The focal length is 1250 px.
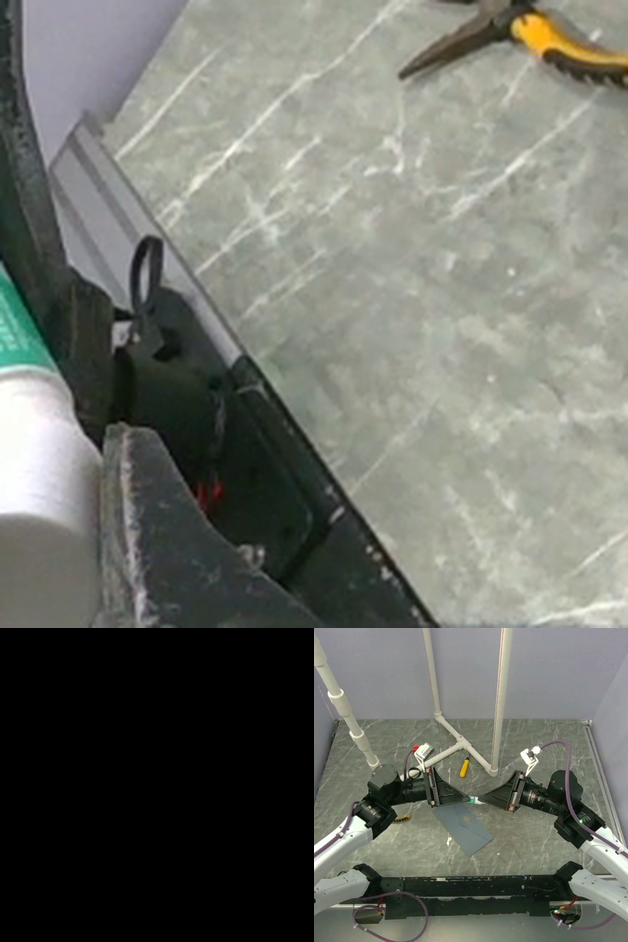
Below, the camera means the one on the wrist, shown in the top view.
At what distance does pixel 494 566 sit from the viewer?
0.48m

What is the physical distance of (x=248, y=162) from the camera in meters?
0.68

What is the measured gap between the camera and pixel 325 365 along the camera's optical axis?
1.924 ft

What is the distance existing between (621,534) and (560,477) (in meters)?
0.03

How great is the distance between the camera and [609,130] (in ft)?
1.68

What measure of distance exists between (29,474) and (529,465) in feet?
1.22

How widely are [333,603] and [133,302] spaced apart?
62.6 centimetres

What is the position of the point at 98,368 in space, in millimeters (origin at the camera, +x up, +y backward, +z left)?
(-23, -526, 93)

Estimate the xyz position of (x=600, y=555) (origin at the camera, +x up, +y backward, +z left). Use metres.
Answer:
(-0.083, -0.455, -0.096)

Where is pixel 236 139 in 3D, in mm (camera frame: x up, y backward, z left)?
(98, -697, 45)

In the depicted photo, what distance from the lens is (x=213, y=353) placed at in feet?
2.11

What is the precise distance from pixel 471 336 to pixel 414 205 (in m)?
0.08

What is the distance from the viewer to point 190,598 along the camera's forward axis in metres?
0.09

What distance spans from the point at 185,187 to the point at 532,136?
0.24 meters

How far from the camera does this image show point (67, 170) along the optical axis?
2.708ft

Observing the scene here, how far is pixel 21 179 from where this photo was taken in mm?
176

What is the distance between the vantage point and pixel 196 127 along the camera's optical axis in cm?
73.2
